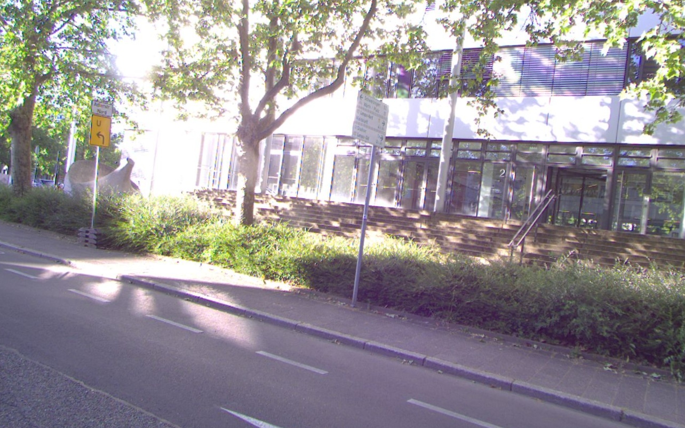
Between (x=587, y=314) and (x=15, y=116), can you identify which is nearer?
(x=587, y=314)

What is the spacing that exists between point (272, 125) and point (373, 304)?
4.92m

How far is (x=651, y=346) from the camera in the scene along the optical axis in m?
6.91

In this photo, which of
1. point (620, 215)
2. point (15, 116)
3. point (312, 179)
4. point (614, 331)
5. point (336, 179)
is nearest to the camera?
point (614, 331)

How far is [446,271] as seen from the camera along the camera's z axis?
9165 mm

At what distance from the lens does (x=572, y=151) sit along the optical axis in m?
24.2

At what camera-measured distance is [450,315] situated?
8518 mm

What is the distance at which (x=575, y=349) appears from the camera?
24.5ft

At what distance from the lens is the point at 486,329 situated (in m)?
8.26

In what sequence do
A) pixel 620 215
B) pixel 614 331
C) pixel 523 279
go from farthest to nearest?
pixel 620 215
pixel 523 279
pixel 614 331

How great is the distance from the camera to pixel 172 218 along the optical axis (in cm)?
1289

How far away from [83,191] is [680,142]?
63.7 feet

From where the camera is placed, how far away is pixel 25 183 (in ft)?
57.6

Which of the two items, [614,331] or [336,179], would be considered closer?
[614,331]

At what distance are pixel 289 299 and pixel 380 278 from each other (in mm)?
1664

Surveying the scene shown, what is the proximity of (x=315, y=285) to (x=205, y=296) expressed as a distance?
7.09 ft

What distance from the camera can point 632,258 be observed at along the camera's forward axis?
13.6 meters

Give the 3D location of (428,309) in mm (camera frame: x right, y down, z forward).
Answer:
(1454, 1549, 8842)

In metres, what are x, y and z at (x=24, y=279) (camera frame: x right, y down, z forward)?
(-5.12, 1.02, 8.64)

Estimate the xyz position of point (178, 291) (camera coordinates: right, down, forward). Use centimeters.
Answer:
(-280, 128, 909)

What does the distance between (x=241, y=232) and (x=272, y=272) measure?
1.43 metres

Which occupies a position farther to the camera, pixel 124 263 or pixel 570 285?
pixel 124 263

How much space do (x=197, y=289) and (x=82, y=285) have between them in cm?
181
